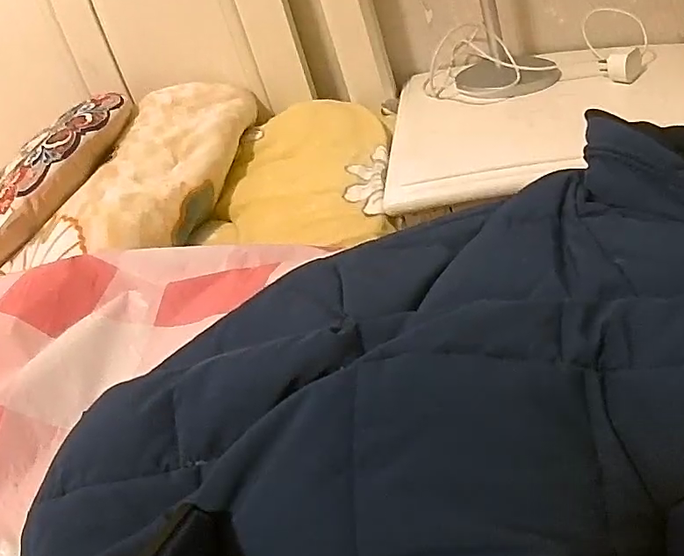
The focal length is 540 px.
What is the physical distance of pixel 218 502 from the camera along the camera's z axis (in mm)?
110

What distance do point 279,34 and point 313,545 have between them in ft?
2.743

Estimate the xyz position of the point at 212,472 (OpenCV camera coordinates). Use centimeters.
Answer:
(-3.1, 4.3, 11.6)

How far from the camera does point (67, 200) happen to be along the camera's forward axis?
654 millimetres

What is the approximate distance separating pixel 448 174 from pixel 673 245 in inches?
17.23

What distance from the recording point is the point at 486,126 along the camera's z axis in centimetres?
63.0

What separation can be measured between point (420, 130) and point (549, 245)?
0.552m

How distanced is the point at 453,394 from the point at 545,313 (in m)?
0.034

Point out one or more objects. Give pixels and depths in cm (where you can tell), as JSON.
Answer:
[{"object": "folded blanket", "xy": [162, 168], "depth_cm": 67.3}, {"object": "navy quilted jacket", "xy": [531, 412], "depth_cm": 10.6}, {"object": "white nightstand", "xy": [573, 123]}]

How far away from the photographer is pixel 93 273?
277 millimetres

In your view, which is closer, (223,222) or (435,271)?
(435,271)

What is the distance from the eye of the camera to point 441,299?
15.1 centimetres

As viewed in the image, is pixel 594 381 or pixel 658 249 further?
pixel 658 249

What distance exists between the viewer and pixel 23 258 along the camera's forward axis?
0.615 meters

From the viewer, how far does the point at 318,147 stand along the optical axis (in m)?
0.717

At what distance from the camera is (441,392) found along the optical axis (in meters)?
0.114

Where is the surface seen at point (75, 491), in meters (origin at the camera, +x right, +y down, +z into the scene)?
(-0.073, 0.052, 0.123)

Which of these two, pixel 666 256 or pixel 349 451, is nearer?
pixel 349 451
